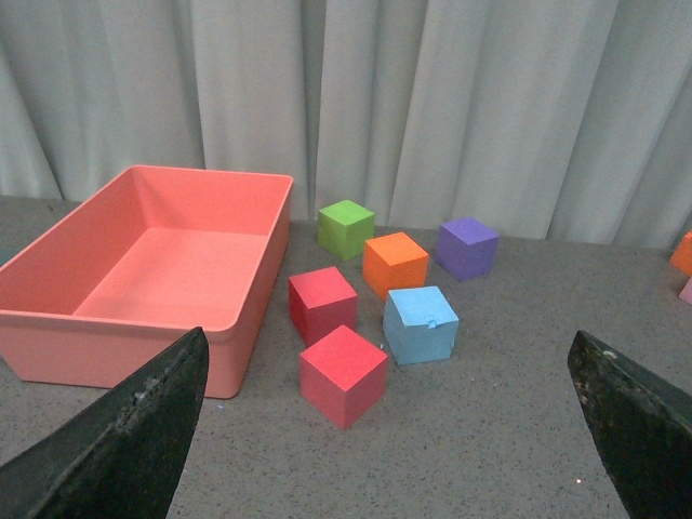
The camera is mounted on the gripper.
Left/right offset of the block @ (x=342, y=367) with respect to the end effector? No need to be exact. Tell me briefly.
It's 1 cm to the left.

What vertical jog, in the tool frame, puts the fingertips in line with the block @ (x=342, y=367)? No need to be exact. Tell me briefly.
Jog 20 cm down.

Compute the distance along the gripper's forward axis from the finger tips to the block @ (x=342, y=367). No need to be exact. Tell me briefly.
Close to 21 cm.

